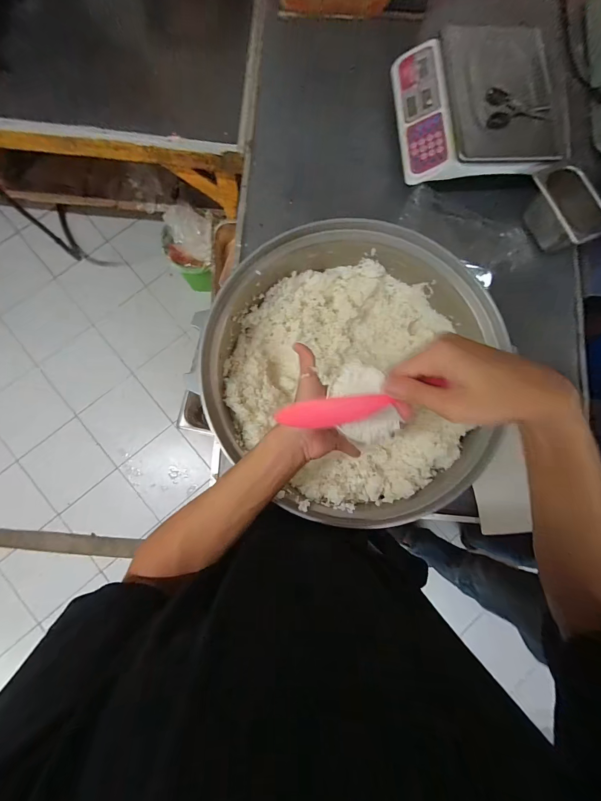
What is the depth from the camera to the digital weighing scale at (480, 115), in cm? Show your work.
Edge pixels: (395, 114), (567, 114)
Physical size across the line of sight ≈ 38.1 cm
Apparent size = 567 - 395 = 172 px
Focal length ≈ 330 px
Distance from the camera = focal length * physical size / apparent size = 330 * 38.1 / 172 = 73.1 cm
